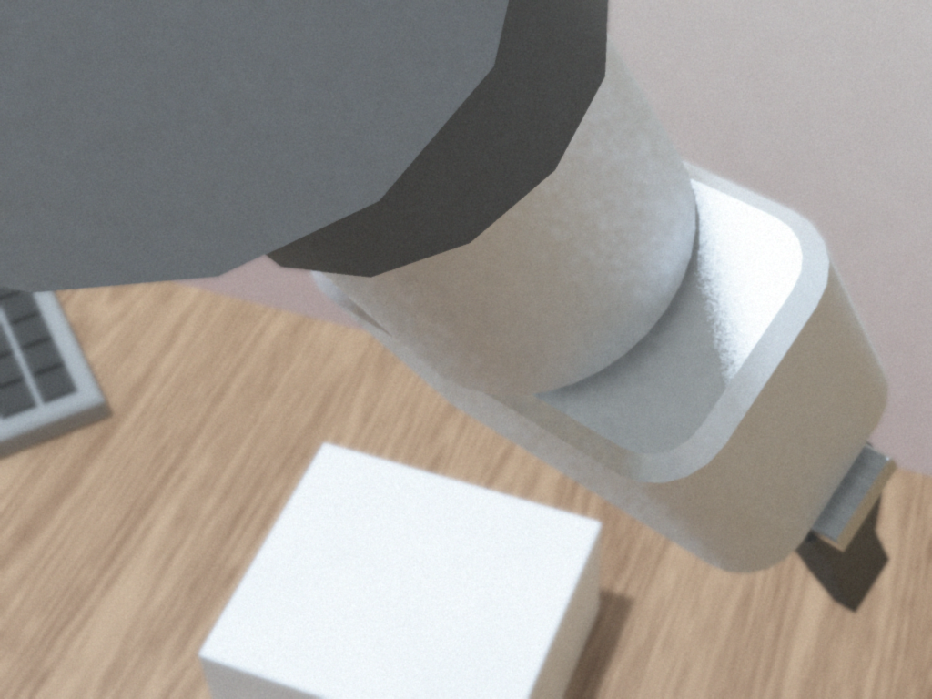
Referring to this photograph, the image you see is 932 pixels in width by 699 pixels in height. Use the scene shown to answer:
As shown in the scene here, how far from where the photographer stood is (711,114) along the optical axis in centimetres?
86.4

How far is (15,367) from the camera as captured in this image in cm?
72.9

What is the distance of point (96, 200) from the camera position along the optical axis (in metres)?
0.142

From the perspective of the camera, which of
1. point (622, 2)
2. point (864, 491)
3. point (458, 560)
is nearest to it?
point (864, 491)

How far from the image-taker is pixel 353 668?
0.561 metres

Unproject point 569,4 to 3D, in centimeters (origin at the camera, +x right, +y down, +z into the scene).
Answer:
(1.2, -4.0, 18.5)

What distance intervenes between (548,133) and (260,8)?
2.59 inches

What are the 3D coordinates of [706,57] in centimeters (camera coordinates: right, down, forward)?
(12.8, -15.5, 83.9)

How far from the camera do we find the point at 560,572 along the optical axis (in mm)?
586

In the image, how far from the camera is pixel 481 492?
61.4cm

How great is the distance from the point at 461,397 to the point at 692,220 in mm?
64

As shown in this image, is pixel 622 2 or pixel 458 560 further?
pixel 622 2

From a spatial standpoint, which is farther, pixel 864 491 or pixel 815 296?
pixel 864 491

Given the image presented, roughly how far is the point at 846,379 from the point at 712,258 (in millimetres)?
35

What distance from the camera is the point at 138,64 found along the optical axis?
5.20 inches

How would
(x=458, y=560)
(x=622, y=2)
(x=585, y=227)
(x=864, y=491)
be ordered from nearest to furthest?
(x=585, y=227) → (x=864, y=491) → (x=458, y=560) → (x=622, y=2)

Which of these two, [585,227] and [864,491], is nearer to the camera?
[585,227]

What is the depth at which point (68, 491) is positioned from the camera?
69.9 centimetres

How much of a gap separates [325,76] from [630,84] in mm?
93

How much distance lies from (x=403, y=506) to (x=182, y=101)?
0.482 metres

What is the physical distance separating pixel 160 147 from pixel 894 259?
2.611 ft

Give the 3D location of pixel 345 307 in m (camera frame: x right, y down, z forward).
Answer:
(-0.021, -0.007, 0.272)

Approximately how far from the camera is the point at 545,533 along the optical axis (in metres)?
0.599
